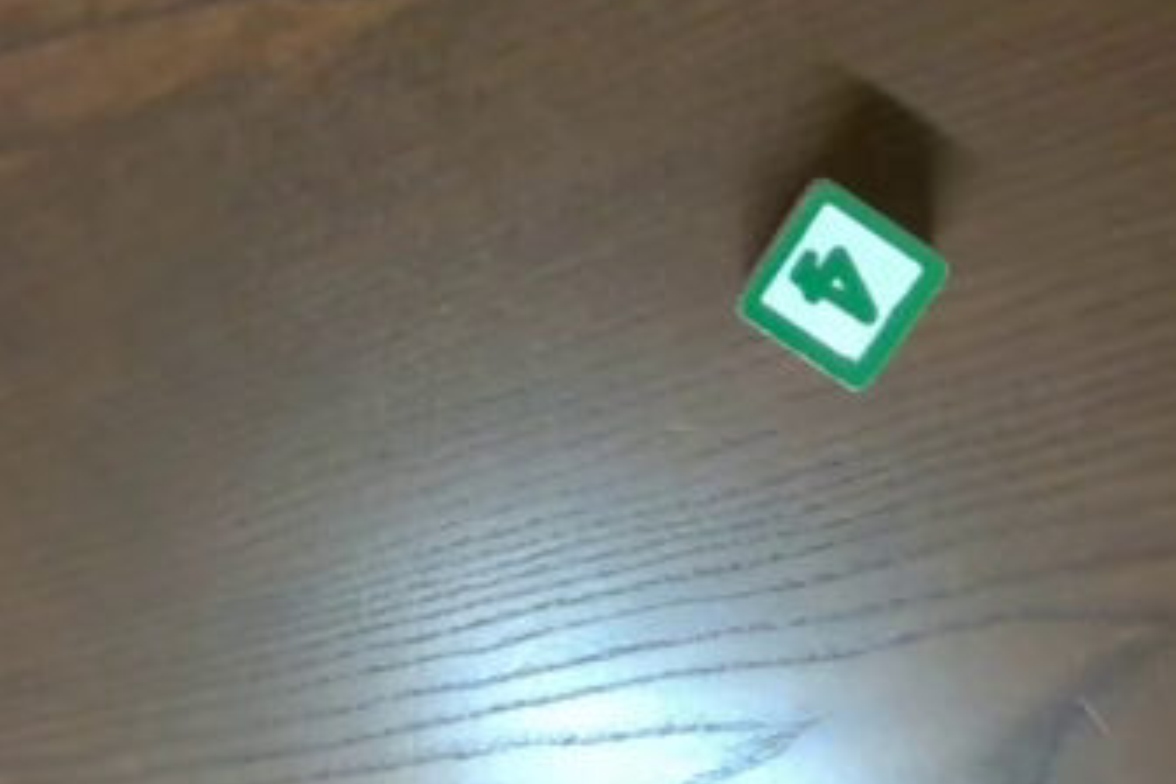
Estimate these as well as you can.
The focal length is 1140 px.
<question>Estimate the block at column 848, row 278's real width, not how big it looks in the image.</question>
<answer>30 mm</answer>
